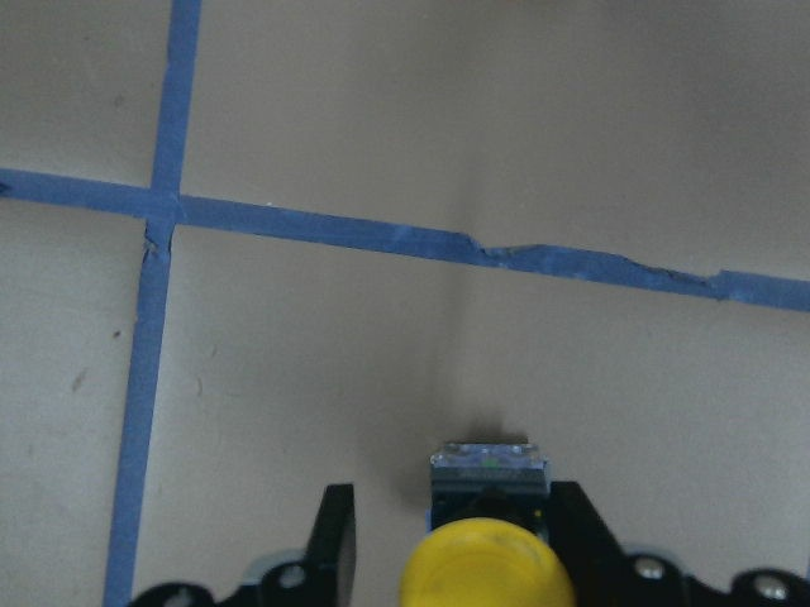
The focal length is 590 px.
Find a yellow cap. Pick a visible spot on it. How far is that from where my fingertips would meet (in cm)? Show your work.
Where the fingertips would meet: at (450, 515), depth: about 16.0 cm
Yellow cap: at (473, 562), depth: about 13.0 cm
Ahead = object depth - fingertip depth = 13.0 - 16.0 = -3.0 cm
Right of the fingertips: about 0.3 cm
Down from the fingertips: about -0.1 cm
Distance = sqrt(ahead^2 + right^2 + down^2) = sqrt((-3.0)^2 + 0.3^2 + (-0.1)^2) = 3.0 cm
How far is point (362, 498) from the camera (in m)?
0.20
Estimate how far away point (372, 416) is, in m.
0.20
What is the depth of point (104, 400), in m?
0.20
